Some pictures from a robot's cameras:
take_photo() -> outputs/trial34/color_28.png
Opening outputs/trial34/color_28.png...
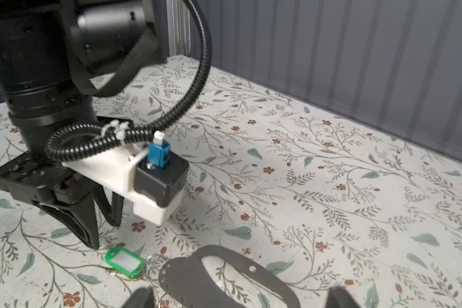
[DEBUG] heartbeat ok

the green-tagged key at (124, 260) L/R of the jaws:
left
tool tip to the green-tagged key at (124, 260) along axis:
0.179 m
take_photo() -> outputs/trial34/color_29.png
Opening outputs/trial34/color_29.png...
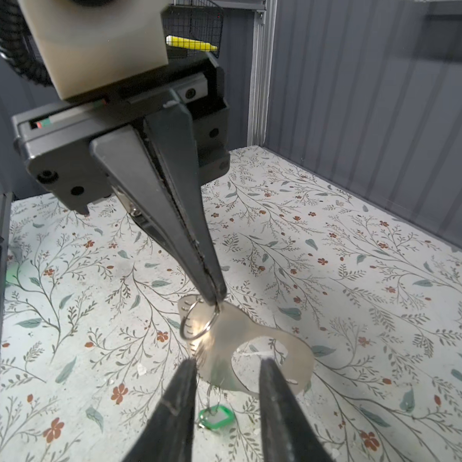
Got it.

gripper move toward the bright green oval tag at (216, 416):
left 0.011 m, down 0.203 m, forward 0.097 m
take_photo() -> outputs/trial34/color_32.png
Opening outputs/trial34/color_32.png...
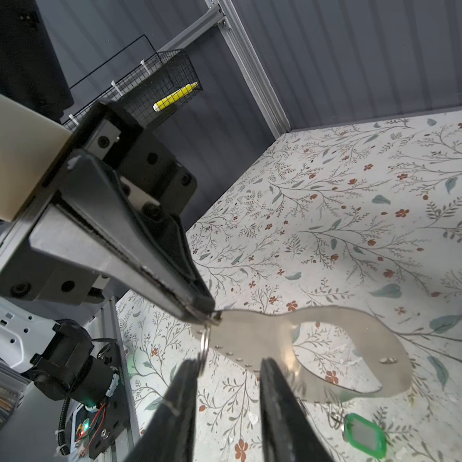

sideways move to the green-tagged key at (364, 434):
right 0.123 m
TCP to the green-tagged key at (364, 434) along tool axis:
0.065 m
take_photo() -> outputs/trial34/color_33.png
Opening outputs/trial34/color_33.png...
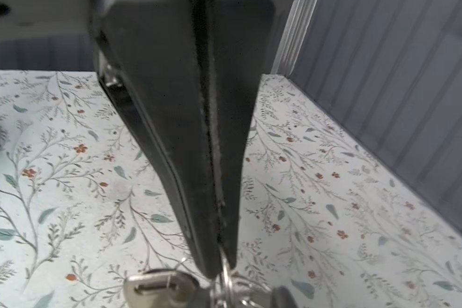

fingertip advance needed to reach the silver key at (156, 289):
0.010 m
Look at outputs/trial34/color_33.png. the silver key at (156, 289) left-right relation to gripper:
left
